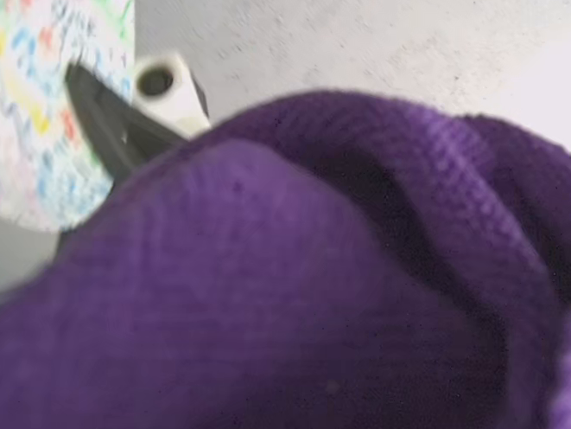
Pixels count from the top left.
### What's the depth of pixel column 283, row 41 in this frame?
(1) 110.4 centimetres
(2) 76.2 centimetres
2

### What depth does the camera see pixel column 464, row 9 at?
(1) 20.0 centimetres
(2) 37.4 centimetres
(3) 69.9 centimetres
3

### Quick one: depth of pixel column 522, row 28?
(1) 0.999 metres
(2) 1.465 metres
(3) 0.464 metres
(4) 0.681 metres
4

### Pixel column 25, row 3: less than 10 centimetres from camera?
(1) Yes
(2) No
2

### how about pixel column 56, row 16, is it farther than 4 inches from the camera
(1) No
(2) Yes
2

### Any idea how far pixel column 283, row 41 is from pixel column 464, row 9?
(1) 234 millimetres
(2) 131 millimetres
1

